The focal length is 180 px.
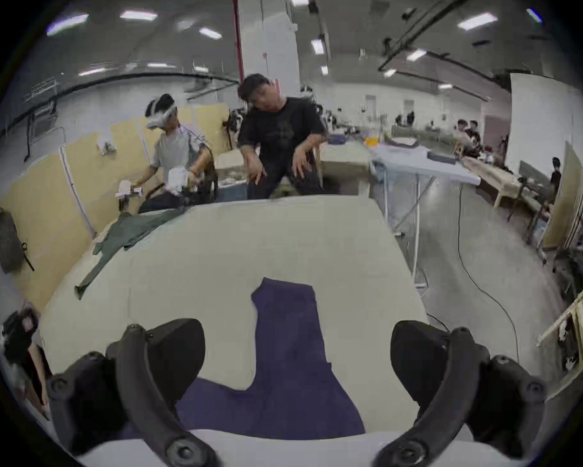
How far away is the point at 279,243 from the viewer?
59.5cm

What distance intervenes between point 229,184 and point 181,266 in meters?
1.246

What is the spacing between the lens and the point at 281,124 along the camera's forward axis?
41.21 inches

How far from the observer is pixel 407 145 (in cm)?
59.7

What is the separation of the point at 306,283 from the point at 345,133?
3.656 meters

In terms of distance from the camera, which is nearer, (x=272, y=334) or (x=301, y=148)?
(x=272, y=334)

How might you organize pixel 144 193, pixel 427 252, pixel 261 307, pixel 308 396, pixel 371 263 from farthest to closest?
pixel 144 193 > pixel 427 252 > pixel 371 263 > pixel 261 307 > pixel 308 396

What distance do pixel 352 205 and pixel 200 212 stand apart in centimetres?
74.8

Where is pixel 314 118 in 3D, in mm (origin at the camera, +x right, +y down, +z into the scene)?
(141, -750, 1026)

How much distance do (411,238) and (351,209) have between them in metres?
0.906

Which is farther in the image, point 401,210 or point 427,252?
point 401,210

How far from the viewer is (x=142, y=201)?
1.551 meters

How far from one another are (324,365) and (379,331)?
137 mm

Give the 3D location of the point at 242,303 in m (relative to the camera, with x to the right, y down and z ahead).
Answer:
(-0.122, 0.172, 0.418)

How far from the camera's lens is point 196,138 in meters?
1.090

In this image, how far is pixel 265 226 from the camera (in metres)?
0.690

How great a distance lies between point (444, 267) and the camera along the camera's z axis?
971mm

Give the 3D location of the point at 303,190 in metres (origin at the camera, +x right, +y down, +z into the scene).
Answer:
(0.070, -0.265, 1.086)

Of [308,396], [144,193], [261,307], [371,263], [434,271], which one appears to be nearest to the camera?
[308,396]

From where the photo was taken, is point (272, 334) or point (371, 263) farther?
point (371, 263)

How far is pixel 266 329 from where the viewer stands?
356mm

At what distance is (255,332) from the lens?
352mm

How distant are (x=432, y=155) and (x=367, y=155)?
43.64 inches
